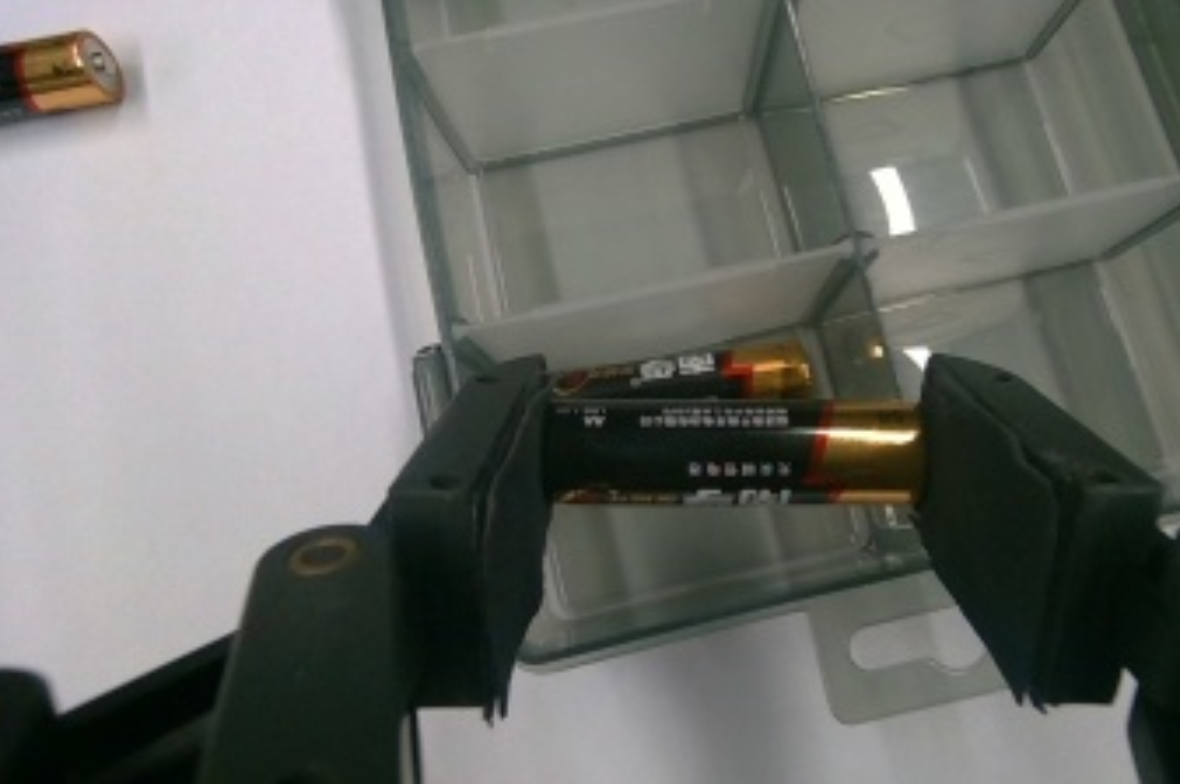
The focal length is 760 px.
Measure longest side of the held battery at (723,453). (Unit: m)
approximately 0.043 m
Tell me the distance from the viewpoint to the held battery at (723,453). (Unit: m)
approximately 0.084 m
Hey, how wide's the held battery at (723,453)? (Unit: m)
approximately 0.011 m
